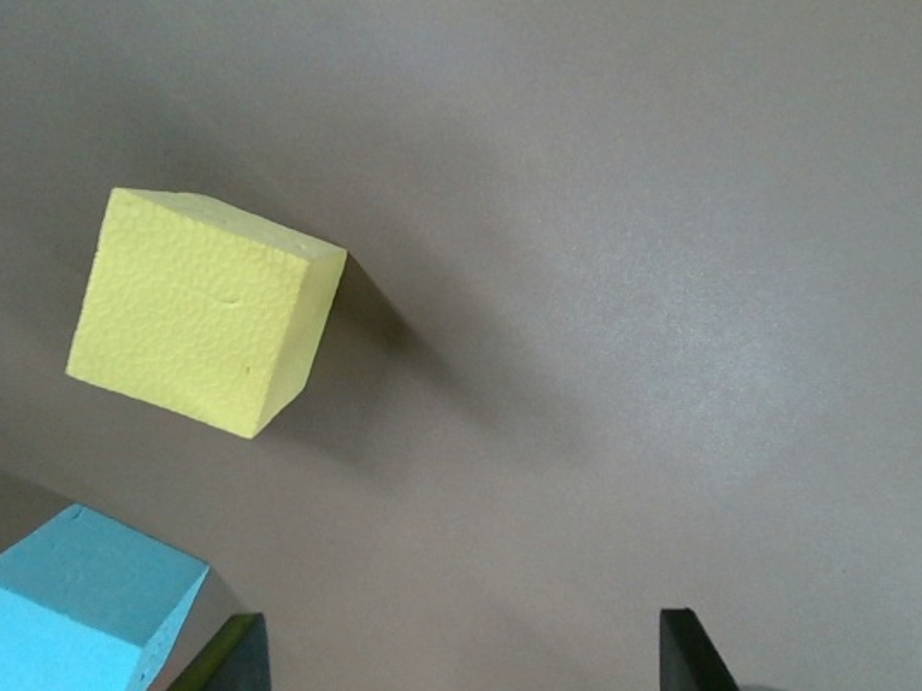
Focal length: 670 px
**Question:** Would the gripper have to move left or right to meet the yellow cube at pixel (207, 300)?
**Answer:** left

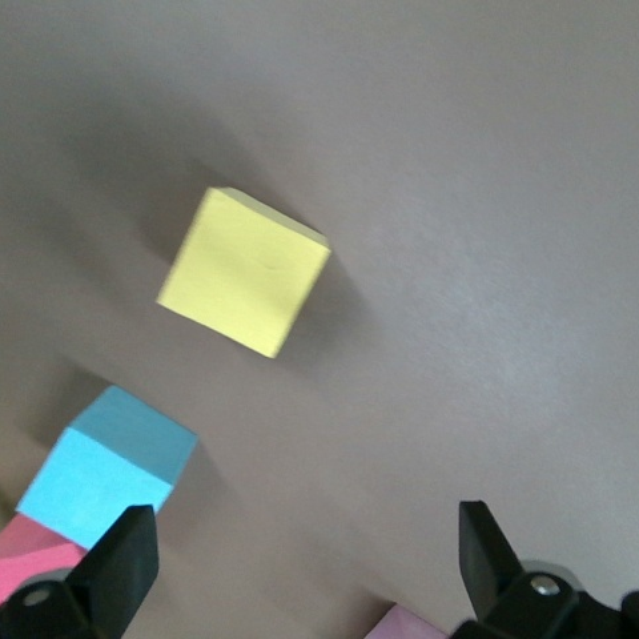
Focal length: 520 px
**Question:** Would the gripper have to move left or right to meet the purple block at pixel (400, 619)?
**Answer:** right

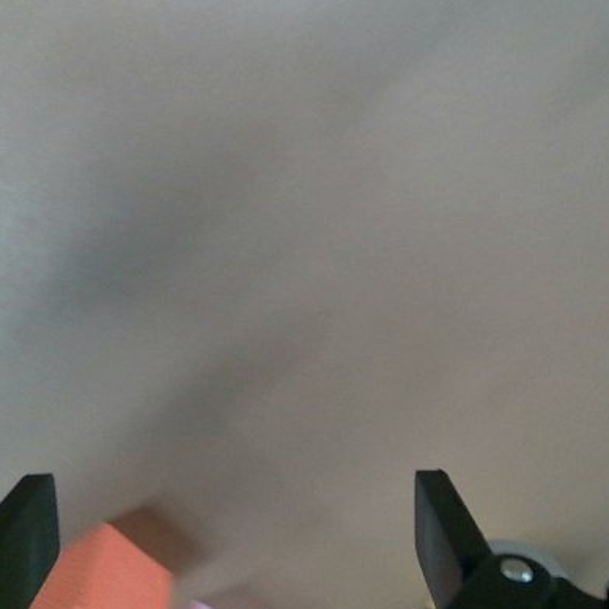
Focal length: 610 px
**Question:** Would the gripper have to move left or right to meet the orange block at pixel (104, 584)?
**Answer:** left

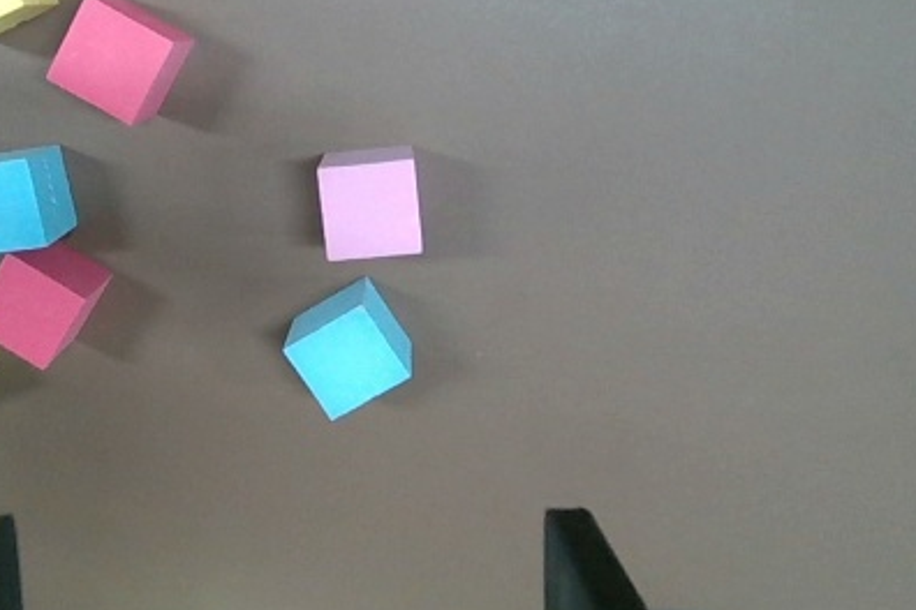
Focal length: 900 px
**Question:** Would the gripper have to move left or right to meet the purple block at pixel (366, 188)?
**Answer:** right

